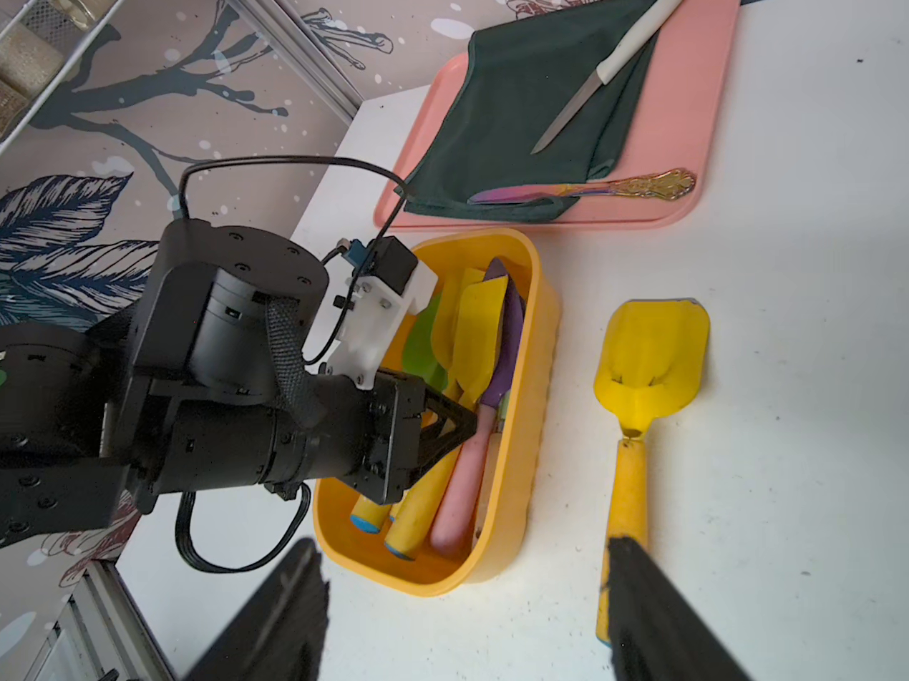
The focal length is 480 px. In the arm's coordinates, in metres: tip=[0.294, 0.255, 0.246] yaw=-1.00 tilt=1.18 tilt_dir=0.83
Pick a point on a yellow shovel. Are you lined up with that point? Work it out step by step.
Yellow shovel: pixel (660, 330)
Where the gripper would land if it went straight down: (697, 634)
Error right in the picture ≈ 0.024 m, ignoring height (the point only appears left of the landing spot because of the viewpoint)
Error up in the picture ≈ 0.156 m
Picture right, in the arm's axes = (cos(yaw), sin(yaw)) = (cos(-1.00), sin(-1.00)) = (0.540, -0.841)
Picture up, in the arm's axes = (-sin(yaw), cos(yaw)) = (0.841, 0.540)
Move = error right × picture right + error up × picture up = 0.024 × (0.540, -0.841) + 0.156 × (0.841, 0.540) = (0.144, 0.064) m
Goal = tip + move = (0.294, 0.255) + (0.144, 0.064) = (0.438, 0.319) m
Distance to move = √(0.144² + 0.064²) = 0.158 m
Lined up (within 0.02 m)? 0.158 ≥ 0.02, so no
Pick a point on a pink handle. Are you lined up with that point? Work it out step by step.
Pink handle: pixel (450, 533)
Where the gripper would land if it went straight down: (697, 634)
Error right in the picture ≈ -0.137 m
Error up in the picture ≈ 0.055 m
Picture right, in the arm's axes = (cos(yaw), sin(yaw)) = (cos(-1.00), sin(-1.00)) = (0.540, -0.841)
Picture up, in the arm's axes = (-sin(yaw), cos(yaw)) = (0.841, 0.540)
Move = error right × picture right + error up × picture up = -0.137 × (0.540, -0.841) + 0.055 × (0.841, 0.540) = (-0.028, 0.145) m
Goal = tip + move = (0.294, 0.255) + (-0.028, 0.145) = (0.266, 0.400) m
Distance to move = √((-0.028)² + 0.145²) = 0.148 m
Lined up (within 0.02 m)? 0.148 ≥ 0.02, so no
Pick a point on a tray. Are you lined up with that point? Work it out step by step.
Tray: pixel (679, 101)
Where the gripper would land if it went straight down: (697, 634)
Error right in the picture ≈ 0.088 m, ignoring height (the point only appears left of the landing spot because of the viewpoint)
Error up in the picture ≈ 0.359 m
Picture right, in the arm's axes = (cos(yaw), sin(yaw)) = (cos(-1.00), sin(-1.00)) = (0.540, -0.841)
Picture up, in the arm's axes = (-sin(yaw), cos(yaw)) = (0.841, 0.540)
Move = error right × picture right + error up × picture up = 0.088 × (0.540, -0.841) + 0.359 × (0.841, 0.540) = (0.349, 0.120) m
Goal = tip + move = (0.294, 0.255) + (0.349, 0.120) = (0.643, 0.375) m
Distance to move = √(0.349² + 0.120²) = 0.369 m
Lined up (within 0.02 m)? 0.369 ≥ 0.02, so no
